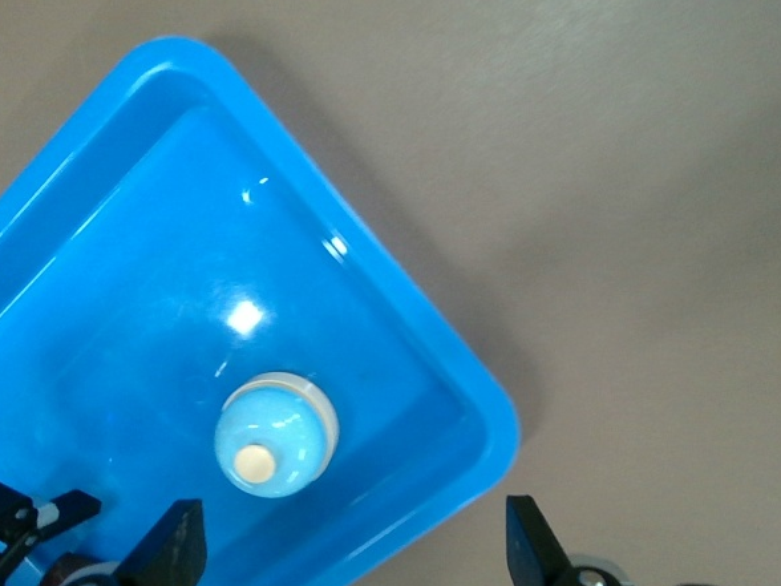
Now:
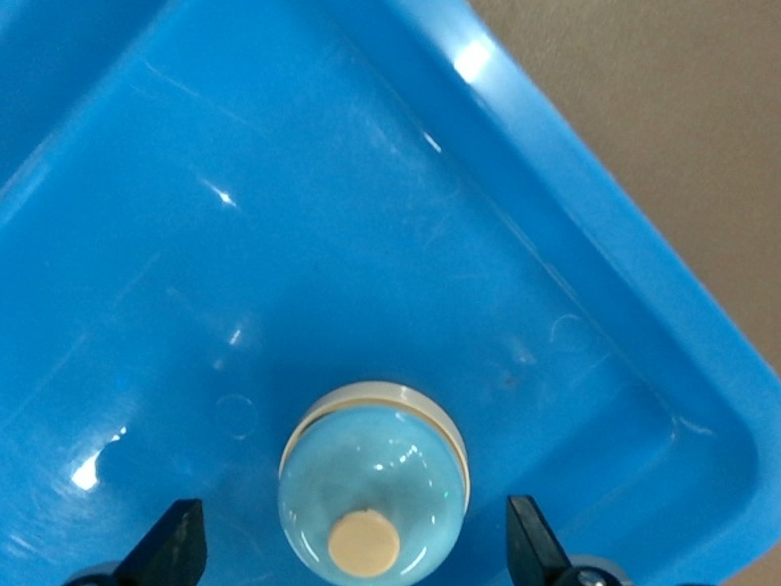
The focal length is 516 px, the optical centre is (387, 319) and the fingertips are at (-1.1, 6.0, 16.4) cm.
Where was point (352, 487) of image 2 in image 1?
[250, 432]
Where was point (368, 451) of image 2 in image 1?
[261, 412]
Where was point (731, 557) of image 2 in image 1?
[481, 483]
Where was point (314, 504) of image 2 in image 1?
[228, 442]
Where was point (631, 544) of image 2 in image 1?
[431, 479]
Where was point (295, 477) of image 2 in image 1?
[220, 426]
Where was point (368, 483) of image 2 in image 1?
[259, 430]
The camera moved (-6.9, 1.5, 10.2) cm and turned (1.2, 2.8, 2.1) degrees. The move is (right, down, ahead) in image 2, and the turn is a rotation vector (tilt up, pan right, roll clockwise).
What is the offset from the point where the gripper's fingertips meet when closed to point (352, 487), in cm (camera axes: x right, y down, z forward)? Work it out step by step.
Same point in image 1: (250, 432)
Lens distortion: small
Without the rotation = (250, 432) rotated by (-1.2, -2.8, -2.1) degrees = (226, 451)
Shift in x = 226 - 352 = -126 px
Pixels from centre = 226 - 387 = -161 px
Depth = (focal length * move right - pixels from centre * move ahead) / shift = (516 * (-6.9) - (-161) * 10.2) / (-126) = (-3560.4 - (-1642.2)) / (-126) = -1918.2 / (-126) = 15.2 cm
Right of the camera = (x - centre x) * depth / focal length = (352 - 387) * 15.2 / 516 = -1.0 cm
Down from the camera = (y - centre y) * depth / focal length = (487 - 319) * 15.2 / 516 = 4.9 cm
From the fingertips = (right, down, depth) - fingertips = (-1.0, 4.9, 15.2) - (-1.1, 6.0, 16.4) = (0.1, -1.1, -1.2) cm
Would closing now pinch that exact spot? maybe
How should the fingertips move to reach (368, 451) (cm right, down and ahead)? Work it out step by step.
Same point in image 1: (261, 412)
Lens distortion: small
Without the rotation = (261, 412) rotated by (-1.2, -2.8, -2.1) degrees = (237, 430)
Shift in x = 237 - 368 = -131 px
Pixels from centre = 237 - 387 = -150 px
Depth = (focal length * move right - pixels from centre * move ahead) / shift = (516 * (-6.9) - (-150) * 10.2) / (-131) = (-3560.4 - (-1530)) / (-131) = -2030.4 / (-131) = 15.5 cm
Right of the camera = (x - centre x) * depth / focal length = (368 - 387) * 15.5 / 516 = -0.6 cm
Down from the camera = (y - centre y) * depth / focal length = (451 - 319) * 15.5 / 516 = 4.0 cm
From the fingertips = (right, down, depth) - fingertips = (-0.6, 4.0, 15.5) - (-1.1, 6.0, 16.4) = (0.5, -2.0, -0.9) cm
Would closing now pinch that exact spot? no
